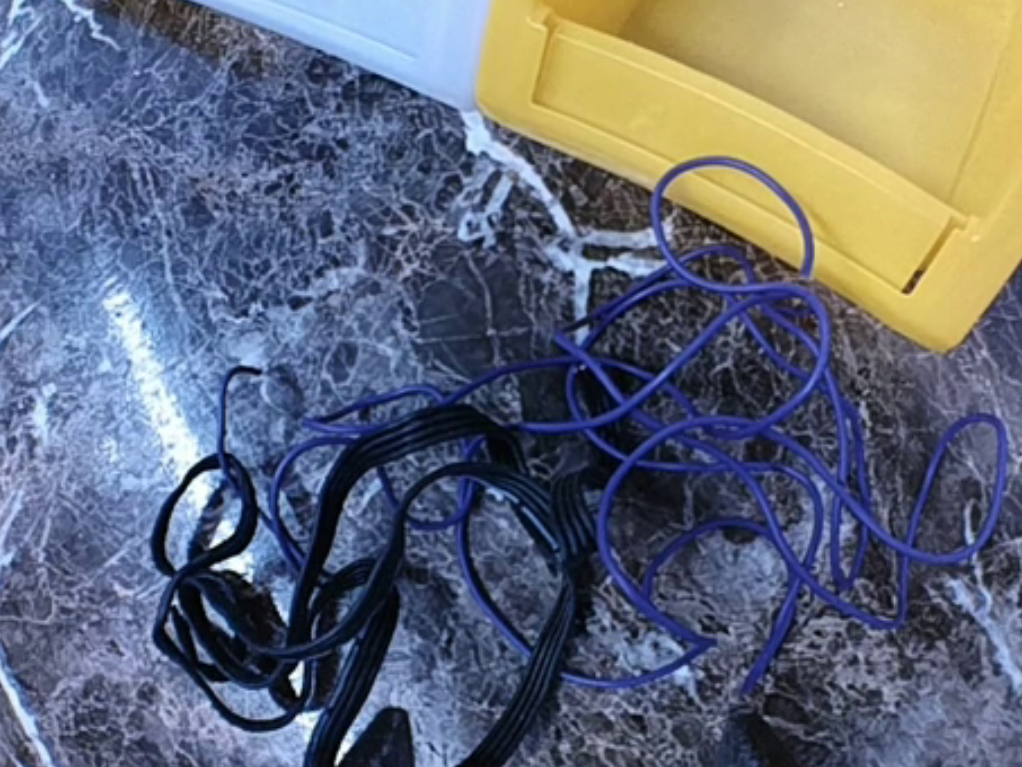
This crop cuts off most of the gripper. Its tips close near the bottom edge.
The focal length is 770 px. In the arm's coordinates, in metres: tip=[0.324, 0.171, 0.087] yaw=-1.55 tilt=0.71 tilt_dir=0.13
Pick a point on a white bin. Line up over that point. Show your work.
White bin: pixel (400, 16)
Spot straight below the gripper: (600, 663)
Error right in the image: about -0.042 m
Error up in the image: about 0.146 m
Image right, in the arm's axes = (cos(yaw), sin(yaw)) = (cos(-1.55), sin(-1.55)) = (0.021, -1.000)
Image up, in the arm's axes = (-sin(yaw), cos(yaw)) = (1.000, 0.021)
Move = error right * image right + error up * image up = -0.042 * (0.021, -1.000) + 0.146 * (1.000, 0.021) = (0.145, 0.045) m
New position = tip + move = (0.324, 0.171) + (0.145, 0.045) = (0.469, 0.216) m
Length of the move = sqrt(0.145^2 + 0.045^2) = 0.152 m
Lined up already (within 0.02 m)? 0.152 >= 0.02, so no
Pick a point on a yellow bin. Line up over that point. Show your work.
Yellow bin: pixel (878, 5)
Spot straight below the gripper: (600, 663)
Error right in the image: about 0.084 m
Error up in the image: about 0.171 m
Image right, in the arm's axes = (cos(yaw), sin(yaw)) = (cos(-1.55), sin(-1.55)) = (0.021, -1.000)
Image up, in the arm's axes = (-sin(yaw), cos(yaw)) = (1.000, 0.021)
Move = error right * image right + error up * image up = 0.084 * (0.021, -1.000) + 0.171 * (1.000, 0.021) = (0.173, -0.080) m
New position = tip + move = (0.324, 0.171) + (0.173, -0.080) = (0.497, 0.091) m
Length of the move = sqrt(0.173^2 + (-0.080)^2) = 0.191 m
Lined up already (within 0.02 m)? 0.191 >= 0.02, so no
